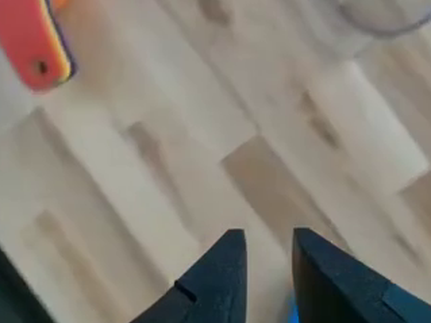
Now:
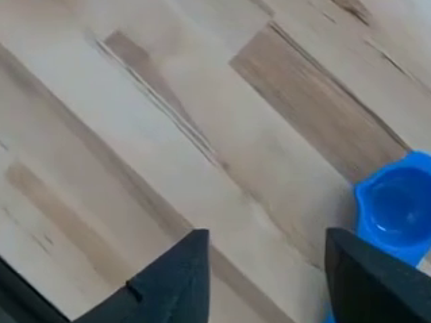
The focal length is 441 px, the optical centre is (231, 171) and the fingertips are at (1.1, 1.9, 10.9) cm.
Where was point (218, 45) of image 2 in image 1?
[212, 146]
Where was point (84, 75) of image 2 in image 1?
[106, 152]
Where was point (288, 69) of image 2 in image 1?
[265, 174]
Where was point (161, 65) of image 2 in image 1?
[166, 154]
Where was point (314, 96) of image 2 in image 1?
[282, 199]
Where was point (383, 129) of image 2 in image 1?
[334, 234]
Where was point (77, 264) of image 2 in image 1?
[76, 295]
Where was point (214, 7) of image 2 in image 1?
[215, 117]
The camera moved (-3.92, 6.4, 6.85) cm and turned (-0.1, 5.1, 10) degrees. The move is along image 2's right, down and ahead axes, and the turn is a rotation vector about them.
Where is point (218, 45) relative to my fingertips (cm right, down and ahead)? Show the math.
In image 1: (212, 146)
Lens distortion: small
Without the rotation = (212, 146) rotated by (0.1, -5.1, -10) degrees = (168, 152)
Shift in y = 152 − 45 = 107 px
Pixels from centre = 152 − 171 = -19 px
Depth = (focal length × move down − pixels from centre × move ahead) ÷ shift = (441 × 6.4 − (-19) × 6.85) ÷ 107 = (2822.4 − (-130.15)) ÷ 107 = 2952.55 ÷ 107 = 27.6 cm
Right of the camera = (x − centre x) × depth ÷ focal length = (218 − 231) × 27.6 ÷ 441 = -0.8 cm
Down from the camera = (y − centre y) × depth ÷ focal length = (45 − 171) × 27.6 ÷ 441 = -7.9 cm
Offset = (right, down, depth) − fingertips = (-0.8, -7.9, 27.6) − (1.1, 1.9, 10.9) = (-1.9, -9.8, 16.7) cm
Between the fingers? no
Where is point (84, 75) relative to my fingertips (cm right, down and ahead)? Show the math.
In image 1: (106, 152)
Lens distortion: small
Without the rotation = (106, 152) rotated by (0.1, -5.1, -10) degrees = (61, 177)
Shift in y = 177 − 75 = 102 px
Pixels from centre = 177 − 171 = 6 px
Depth = (focal length × move down − pixels from centre × move ahead) ÷ shift = (441 × 6.4 − 6 × 6.85) ÷ 102 = (2822.4 − 41.1) ÷ 102 = 2781.3 ÷ 102 = 27.3 cm
Right of the camera = (x − centre x) × depth ÷ focal length = (84 − 231) × 27.3 ÷ 441 = -9.1 cm
Down from the camera = (y − centre y) × depth ÷ focal length = (75 − 171) × 27.3 ÷ 441 = -5.9 cm
Offset = (right, down, depth) − fingertips = (-9.1, -5.9, 27.3) − (1.1, 1.9, 10.9) = (-10.2, -7.8, 16.4) cm
Between the fingers? no
